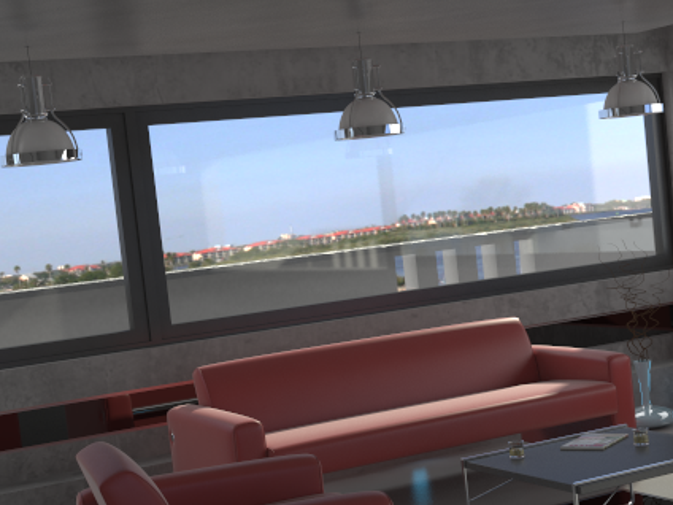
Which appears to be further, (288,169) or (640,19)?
(288,169)

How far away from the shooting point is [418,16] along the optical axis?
722 centimetres

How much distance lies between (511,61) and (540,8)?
2576 millimetres

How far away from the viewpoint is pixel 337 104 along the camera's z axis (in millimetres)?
9456

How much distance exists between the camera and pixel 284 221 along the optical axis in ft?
30.6

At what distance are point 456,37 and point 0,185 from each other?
2.85 m

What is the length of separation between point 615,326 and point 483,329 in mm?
1810

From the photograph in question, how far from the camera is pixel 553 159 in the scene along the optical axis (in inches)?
405

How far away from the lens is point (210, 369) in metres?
8.14

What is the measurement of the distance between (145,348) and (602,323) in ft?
11.5

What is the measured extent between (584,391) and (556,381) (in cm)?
46

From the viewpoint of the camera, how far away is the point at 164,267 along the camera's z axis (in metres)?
8.90

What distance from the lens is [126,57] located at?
28.6ft

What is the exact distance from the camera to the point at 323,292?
9449mm

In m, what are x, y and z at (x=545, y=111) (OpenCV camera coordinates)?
(1.53, -1.02, 10.27)

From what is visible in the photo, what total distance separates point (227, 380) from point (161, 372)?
0.81 m

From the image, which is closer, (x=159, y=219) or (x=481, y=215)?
(x=159, y=219)

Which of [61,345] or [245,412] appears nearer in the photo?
[245,412]

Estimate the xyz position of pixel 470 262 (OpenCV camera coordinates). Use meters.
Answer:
(0.95, 0.07, 9.97)

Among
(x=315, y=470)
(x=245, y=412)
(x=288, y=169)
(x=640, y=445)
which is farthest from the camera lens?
(x=288, y=169)

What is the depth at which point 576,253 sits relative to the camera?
34.1 ft

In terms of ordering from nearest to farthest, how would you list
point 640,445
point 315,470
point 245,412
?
point 315,470, point 640,445, point 245,412

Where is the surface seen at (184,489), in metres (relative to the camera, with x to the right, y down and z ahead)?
(-0.63, 0.99, 5.90)
